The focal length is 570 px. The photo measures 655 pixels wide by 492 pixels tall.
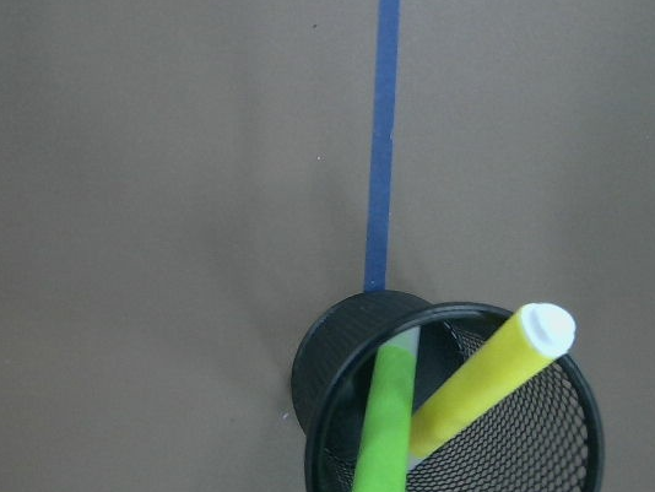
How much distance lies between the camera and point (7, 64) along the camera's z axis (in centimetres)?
23.8

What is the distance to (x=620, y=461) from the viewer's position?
277mm

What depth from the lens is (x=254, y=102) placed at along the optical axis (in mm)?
252

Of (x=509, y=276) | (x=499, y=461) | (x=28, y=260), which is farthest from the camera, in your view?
(x=509, y=276)

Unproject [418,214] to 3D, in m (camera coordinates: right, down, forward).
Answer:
(0.042, -0.015, 0.262)

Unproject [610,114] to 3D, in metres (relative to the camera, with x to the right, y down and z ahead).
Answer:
(0.137, -0.064, 0.275)

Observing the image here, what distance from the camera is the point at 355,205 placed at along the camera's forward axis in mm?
258

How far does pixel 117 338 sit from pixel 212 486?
0.08 m

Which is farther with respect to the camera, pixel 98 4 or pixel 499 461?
pixel 98 4

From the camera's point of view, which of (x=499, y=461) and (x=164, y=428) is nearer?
(x=499, y=461)

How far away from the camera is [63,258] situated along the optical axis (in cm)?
24.1

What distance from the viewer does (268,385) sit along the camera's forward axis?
9.98 inches

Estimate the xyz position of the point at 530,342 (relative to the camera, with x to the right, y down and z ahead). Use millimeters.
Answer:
(53, 25, 149)

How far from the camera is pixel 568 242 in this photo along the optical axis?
0.27m

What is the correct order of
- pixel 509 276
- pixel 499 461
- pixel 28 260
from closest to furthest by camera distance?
pixel 499 461, pixel 28 260, pixel 509 276

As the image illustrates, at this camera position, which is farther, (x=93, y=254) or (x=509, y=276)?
(x=509, y=276)

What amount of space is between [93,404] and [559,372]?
7.32 inches

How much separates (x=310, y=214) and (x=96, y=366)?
113mm

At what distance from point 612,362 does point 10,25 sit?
31.3cm

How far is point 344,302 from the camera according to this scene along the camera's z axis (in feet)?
0.84

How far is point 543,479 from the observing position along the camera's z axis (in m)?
0.19

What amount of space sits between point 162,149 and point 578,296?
8.06 inches

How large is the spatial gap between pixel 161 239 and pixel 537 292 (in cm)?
17.5
